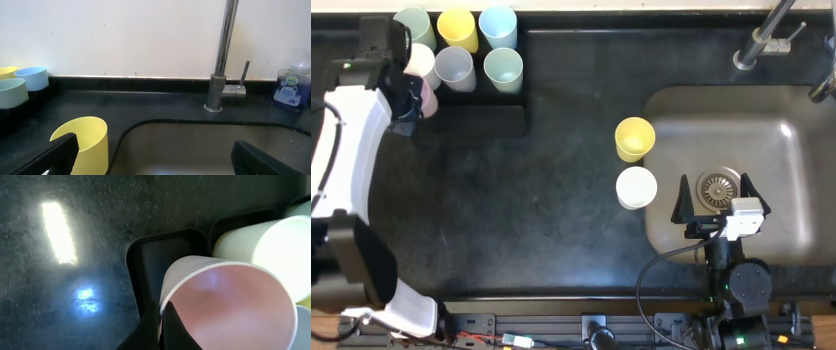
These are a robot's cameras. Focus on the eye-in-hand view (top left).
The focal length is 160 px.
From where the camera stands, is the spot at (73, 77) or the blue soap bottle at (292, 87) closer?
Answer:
the blue soap bottle at (292, 87)
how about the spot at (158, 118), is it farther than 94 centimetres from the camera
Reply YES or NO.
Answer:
NO
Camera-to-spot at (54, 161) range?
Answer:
7.4 centimetres
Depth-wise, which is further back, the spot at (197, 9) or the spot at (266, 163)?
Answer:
the spot at (197, 9)
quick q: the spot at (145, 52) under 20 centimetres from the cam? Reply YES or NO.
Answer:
NO
